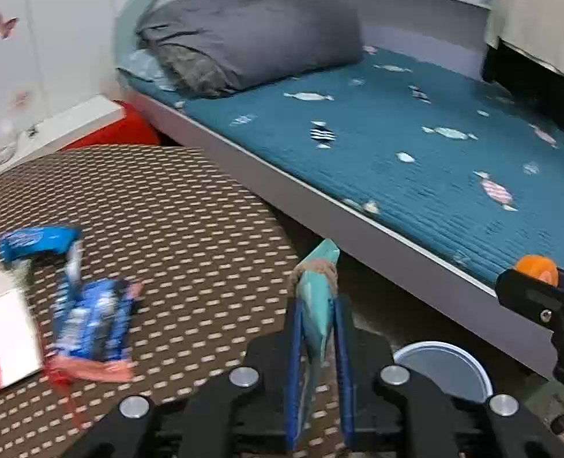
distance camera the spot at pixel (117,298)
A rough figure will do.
23 cm.
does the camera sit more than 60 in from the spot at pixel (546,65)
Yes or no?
No.
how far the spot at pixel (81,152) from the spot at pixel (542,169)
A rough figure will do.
115 cm.
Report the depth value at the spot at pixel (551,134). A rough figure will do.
103 cm.
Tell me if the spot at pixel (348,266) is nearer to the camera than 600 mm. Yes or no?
No.
